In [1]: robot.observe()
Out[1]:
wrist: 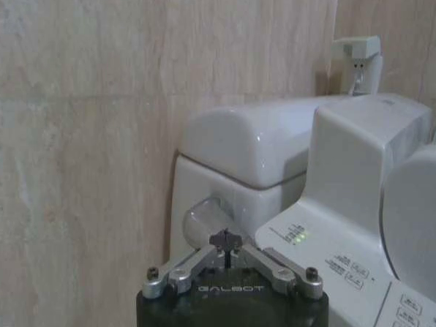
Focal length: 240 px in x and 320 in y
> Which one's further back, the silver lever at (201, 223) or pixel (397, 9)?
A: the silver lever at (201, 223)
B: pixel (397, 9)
B: pixel (397, 9)
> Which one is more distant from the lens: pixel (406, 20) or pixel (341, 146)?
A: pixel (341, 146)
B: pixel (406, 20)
B: pixel (406, 20)
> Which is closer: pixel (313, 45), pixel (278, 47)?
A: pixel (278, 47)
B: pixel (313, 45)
A: pixel (278, 47)
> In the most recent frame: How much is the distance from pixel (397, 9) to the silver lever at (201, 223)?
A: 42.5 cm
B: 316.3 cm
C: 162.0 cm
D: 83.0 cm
D: 83.0 cm
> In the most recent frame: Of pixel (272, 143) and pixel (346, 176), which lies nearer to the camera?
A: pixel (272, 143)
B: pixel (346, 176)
B: pixel (346, 176)
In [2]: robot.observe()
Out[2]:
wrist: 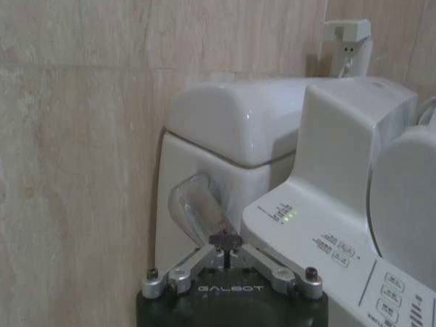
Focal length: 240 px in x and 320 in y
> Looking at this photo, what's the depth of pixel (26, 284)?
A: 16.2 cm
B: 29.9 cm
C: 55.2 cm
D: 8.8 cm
B: 29.9 cm
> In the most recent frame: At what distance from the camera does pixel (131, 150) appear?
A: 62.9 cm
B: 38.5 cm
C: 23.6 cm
B: 38.5 cm
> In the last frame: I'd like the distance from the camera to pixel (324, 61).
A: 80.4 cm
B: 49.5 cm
A: 80.4 cm
